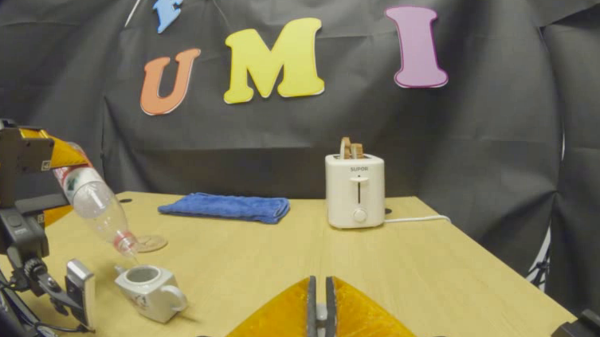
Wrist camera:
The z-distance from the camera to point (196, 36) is 862 millimeters.
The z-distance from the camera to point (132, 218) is 590 millimeters.
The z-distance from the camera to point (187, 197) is 754 millimeters.
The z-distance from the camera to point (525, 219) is 505 millimeters.
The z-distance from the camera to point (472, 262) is 296 millimeters.
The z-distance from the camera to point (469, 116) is 576 millimeters.
